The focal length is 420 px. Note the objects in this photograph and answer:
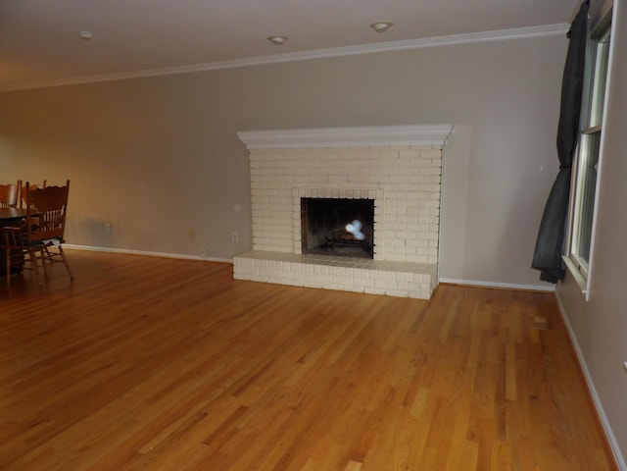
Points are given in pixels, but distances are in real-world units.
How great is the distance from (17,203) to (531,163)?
6.31m

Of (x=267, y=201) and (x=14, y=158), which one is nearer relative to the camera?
(x=267, y=201)

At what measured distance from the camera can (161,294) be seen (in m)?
3.93

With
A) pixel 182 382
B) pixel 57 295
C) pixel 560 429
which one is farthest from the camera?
pixel 57 295

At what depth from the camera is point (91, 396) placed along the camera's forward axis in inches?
86.1

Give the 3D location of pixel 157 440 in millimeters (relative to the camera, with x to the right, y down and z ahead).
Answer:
(-680, 889, 1841)

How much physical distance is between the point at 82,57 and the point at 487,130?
13.5 ft

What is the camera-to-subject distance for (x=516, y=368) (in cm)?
246

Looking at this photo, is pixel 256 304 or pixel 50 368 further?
pixel 256 304

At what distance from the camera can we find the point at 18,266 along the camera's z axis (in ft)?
15.2

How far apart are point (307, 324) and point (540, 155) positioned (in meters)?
2.50

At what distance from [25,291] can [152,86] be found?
2699 mm

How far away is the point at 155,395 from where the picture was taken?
219 cm

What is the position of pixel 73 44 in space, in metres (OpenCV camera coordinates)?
(-2.21, -1.76, 3.91)

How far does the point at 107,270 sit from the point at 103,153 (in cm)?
170

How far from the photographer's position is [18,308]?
3539 millimetres

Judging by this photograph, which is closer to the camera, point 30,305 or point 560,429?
point 560,429

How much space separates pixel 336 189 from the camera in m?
4.29

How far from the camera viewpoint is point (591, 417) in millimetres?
1987

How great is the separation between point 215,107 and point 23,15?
2010 mm

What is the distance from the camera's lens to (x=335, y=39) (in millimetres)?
3852

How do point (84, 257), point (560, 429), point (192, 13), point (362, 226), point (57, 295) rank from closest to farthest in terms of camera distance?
1. point (560, 429)
2. point (192, 13)
3. point (57, 295)
4. point (362, 226)
5. point (84, 257)

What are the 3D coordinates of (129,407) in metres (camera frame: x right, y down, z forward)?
(-0.91, 0.85, 2.09)
